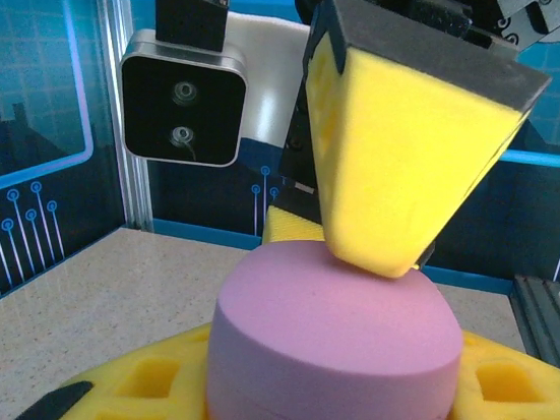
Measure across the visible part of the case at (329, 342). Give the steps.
Actual size ≈ 3.6 cm
Edge pixels: (208, 342), (461, 342)
Size in the image = 461 - 208 = 253 px
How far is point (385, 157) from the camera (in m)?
0.067
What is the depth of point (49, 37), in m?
0.583
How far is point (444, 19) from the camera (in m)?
0.118
